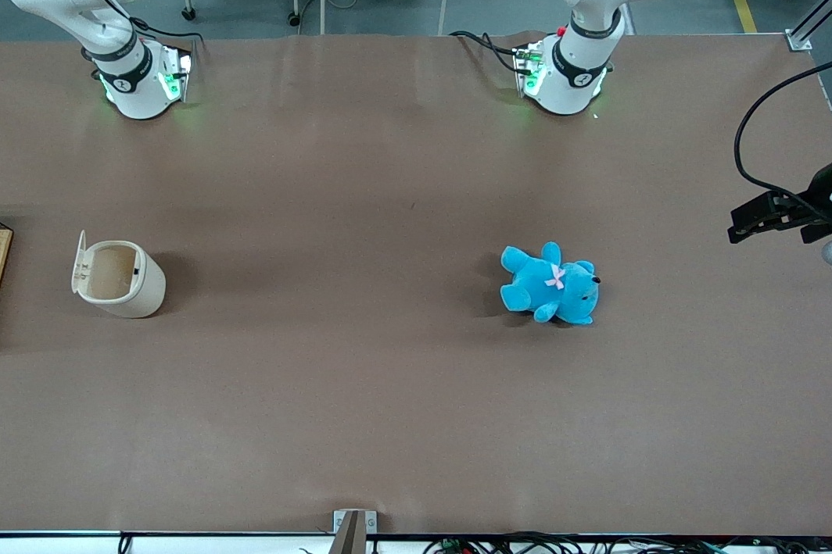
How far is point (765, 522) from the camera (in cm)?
94.7
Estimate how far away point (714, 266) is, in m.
1.132
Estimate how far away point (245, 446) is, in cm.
101.6
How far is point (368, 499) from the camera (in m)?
0.967
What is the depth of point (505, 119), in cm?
127.2
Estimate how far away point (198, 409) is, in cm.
104.3
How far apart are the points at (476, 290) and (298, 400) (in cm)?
44.4
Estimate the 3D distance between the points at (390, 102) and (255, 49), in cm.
39.7
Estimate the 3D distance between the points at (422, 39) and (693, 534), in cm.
125.0
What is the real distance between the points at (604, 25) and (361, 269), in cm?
69.0
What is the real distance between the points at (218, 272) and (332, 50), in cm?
66.4
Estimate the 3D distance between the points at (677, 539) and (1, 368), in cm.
136.7
